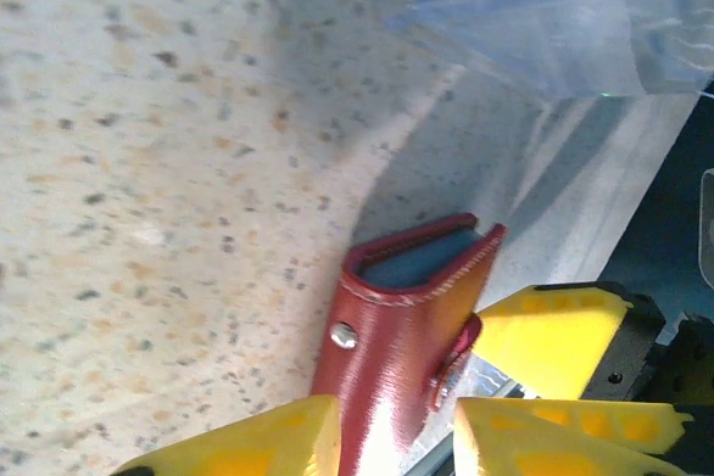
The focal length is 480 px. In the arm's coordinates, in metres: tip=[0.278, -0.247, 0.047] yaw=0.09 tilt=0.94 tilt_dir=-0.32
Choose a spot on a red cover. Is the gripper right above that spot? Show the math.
Red cover: pixel (416, 332)
Going straight down, the gripper lands at: (270, 321)
Error right in the picture ~ 0.025 m
Error up in the picture ~ -0.012 m
Picture right, in the arm's axes = (cos(yaw), sin(yaw)) = (cos(0.09), sin(0.09)) = (0.996, 0.090)
Picture up, in the arm's axes = (-sin(yaw), cos(yaw)) = (-0.090, 0.996)
Move = error right * picture right + error up * picture up = 0.025 * (0.996, 0.090) + (-0.012) * (-0.090, 0.996) = (0.026, -0.010) m
New position = tip + move = (0.278, -0.247) + (0.026, -0.010) = (0.304, -0.257) m
Distance to move = sqrt(0.026**2 + (-0.010)**2) = 0.028 m
Lined up (within 0.02 m)? 0.028 >= 0.02, so no
